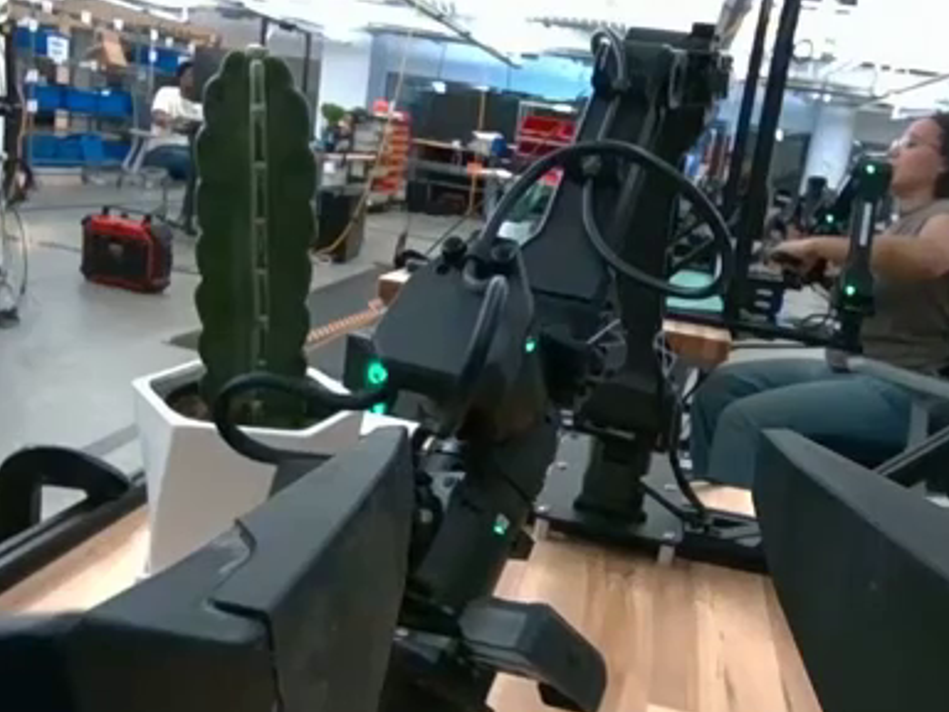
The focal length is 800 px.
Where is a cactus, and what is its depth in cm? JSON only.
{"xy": [255, 137], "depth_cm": 46.9}
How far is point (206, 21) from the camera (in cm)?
524.4
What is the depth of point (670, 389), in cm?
67.5
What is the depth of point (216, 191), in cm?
48.3
